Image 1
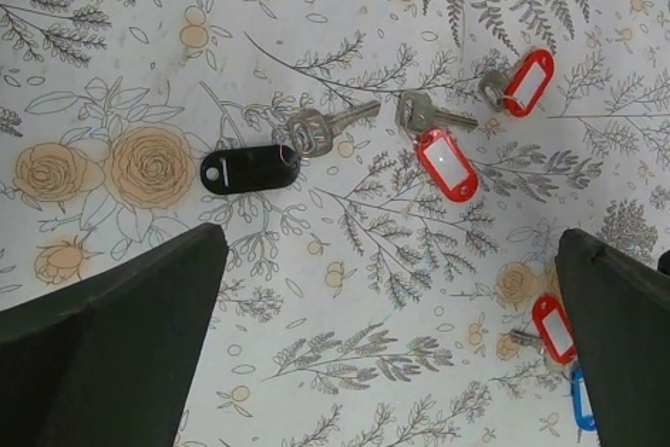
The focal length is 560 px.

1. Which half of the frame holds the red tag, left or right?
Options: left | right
right
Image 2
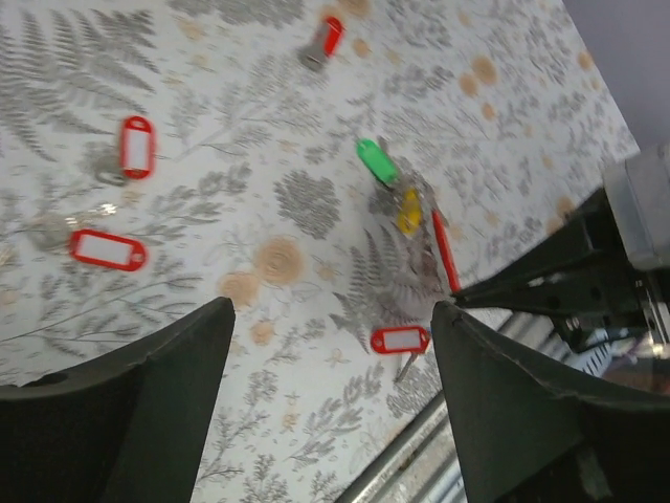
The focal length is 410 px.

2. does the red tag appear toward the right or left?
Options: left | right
left
